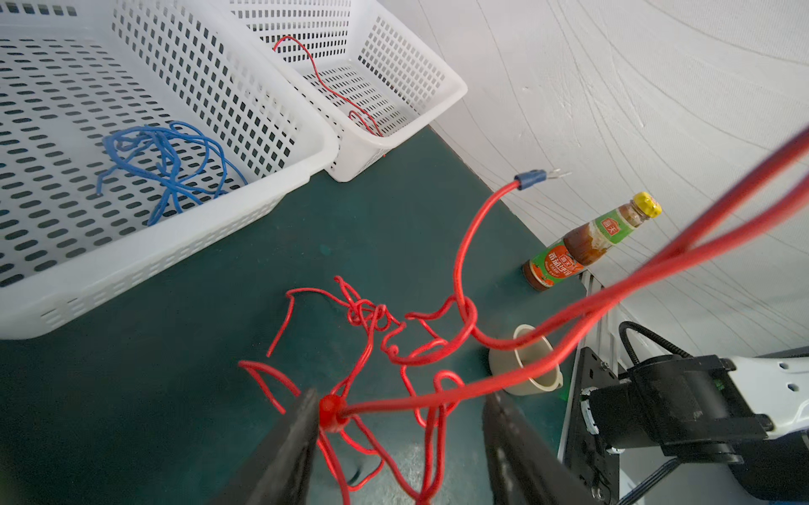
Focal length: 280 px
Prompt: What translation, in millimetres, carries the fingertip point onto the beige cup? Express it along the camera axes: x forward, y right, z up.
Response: (219, 116, -72)

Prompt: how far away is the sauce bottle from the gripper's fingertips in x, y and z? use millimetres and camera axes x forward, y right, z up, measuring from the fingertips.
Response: (310, 262, 45)

